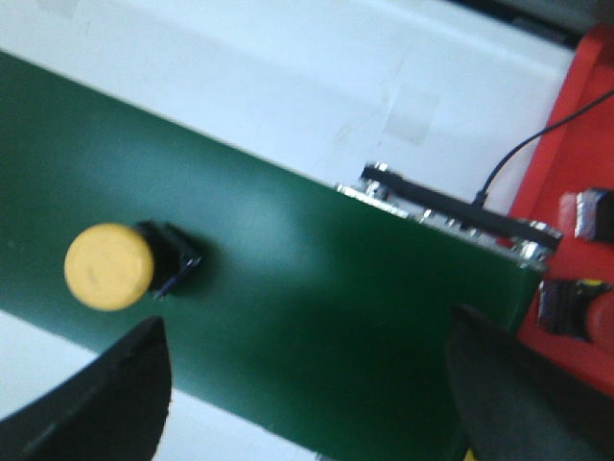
finger-to-yellow button at (109,258) gap	0.145 meters.
